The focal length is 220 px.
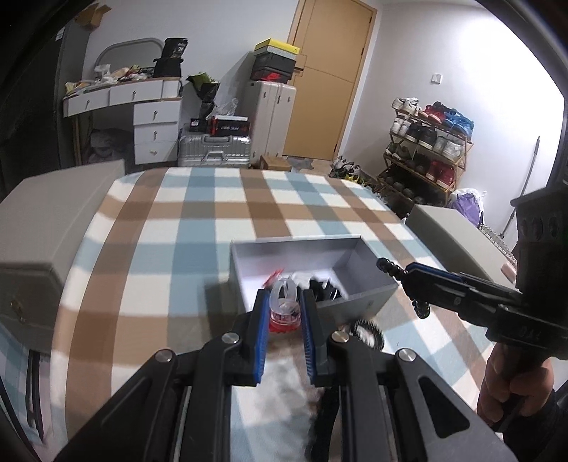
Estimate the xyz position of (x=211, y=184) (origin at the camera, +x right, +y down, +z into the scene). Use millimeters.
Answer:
(-166, -133, 465)

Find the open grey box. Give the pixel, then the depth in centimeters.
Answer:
(294, 248), 27.0 centimeters

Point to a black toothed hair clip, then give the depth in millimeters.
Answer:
(369, 330), 243 millimeters

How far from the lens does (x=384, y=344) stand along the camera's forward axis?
23.4 cm

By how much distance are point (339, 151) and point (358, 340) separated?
8.669 feet

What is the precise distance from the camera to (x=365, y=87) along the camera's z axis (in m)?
1.876

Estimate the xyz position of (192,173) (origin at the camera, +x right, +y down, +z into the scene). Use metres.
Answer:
(-0.230, -0.173, 0.495)

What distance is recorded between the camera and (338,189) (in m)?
0.595

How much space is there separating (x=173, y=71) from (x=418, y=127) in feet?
5.778

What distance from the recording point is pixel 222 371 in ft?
0.204

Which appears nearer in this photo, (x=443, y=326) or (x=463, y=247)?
(x=443, y=326)

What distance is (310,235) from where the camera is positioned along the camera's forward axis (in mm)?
389

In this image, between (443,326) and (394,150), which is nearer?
(443,326)

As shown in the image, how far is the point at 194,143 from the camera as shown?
116.5 cm

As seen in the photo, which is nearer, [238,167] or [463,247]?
[463,247]

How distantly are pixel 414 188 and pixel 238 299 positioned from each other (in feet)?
5.482

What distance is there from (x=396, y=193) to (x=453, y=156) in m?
0.581

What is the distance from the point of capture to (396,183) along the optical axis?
4.977ft

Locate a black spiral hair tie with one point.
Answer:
[422, 309]

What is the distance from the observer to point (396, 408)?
0.050 metres
